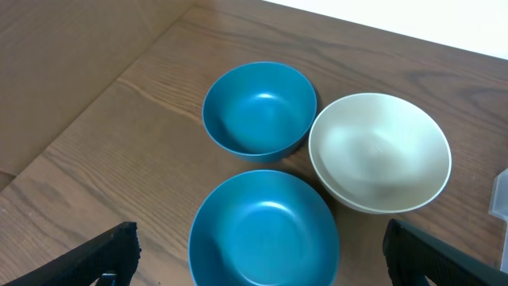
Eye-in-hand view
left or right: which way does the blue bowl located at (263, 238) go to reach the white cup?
Right.
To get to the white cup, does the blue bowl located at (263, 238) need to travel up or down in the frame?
Up.
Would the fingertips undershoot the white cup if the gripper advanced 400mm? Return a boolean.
False
